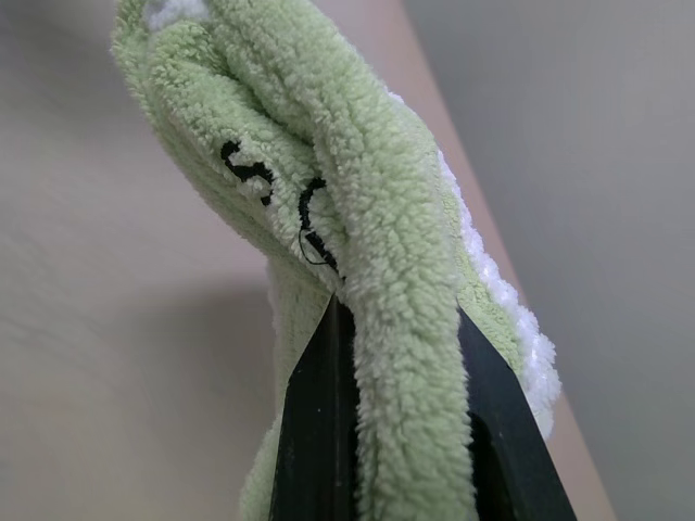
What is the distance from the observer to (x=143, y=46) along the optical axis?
81mm

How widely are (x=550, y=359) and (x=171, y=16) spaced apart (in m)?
0.112

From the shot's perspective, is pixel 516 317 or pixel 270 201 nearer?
pixel 270 201

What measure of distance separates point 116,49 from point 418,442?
0.300 feet

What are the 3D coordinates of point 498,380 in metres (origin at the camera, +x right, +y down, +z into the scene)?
(0.022, 0.017, 0.061)

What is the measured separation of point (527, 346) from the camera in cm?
10.3

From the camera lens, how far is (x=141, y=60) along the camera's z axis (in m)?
0.081

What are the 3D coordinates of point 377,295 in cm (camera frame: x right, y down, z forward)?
(0.4, 0.5, 5.9)

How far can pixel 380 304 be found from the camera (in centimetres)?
5.9

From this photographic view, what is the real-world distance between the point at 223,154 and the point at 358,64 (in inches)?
1.07

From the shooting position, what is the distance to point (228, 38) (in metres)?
0.073

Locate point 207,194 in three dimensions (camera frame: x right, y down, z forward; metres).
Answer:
(-0.027, -0.013, 0.085)

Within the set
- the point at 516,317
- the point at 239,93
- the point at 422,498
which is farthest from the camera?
the point at 516,317

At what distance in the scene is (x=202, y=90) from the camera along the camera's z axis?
0.243 feet

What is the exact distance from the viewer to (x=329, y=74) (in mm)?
65

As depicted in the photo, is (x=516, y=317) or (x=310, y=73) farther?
(x=516, y=317)

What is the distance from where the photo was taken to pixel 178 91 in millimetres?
74

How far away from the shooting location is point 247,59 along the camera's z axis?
7.2 cm

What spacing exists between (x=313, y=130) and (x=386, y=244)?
0.88 inches

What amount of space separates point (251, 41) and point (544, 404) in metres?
0.098

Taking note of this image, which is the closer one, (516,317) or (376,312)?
(376,312)

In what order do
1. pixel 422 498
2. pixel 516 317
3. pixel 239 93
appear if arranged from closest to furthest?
pixel 422 498 < pixel 239 93 < pixel 516 317
